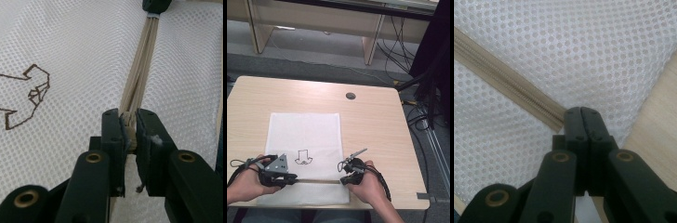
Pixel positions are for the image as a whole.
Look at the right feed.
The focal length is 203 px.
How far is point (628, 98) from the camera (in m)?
0.106
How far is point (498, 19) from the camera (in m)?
0.100
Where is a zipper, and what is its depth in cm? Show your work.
Position in the image: (480, 65)
Edges: (468, 67), (482, 48)
Apparent size = √((482 - 468)² + (67 - 48)²) = 24 px
Actual size ≈ 1.2 cm
Distance from the camera = focal length × actual size / apparent size = 203 × 1.2 / 24 = 10.2 cm
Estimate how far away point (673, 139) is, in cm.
10.8
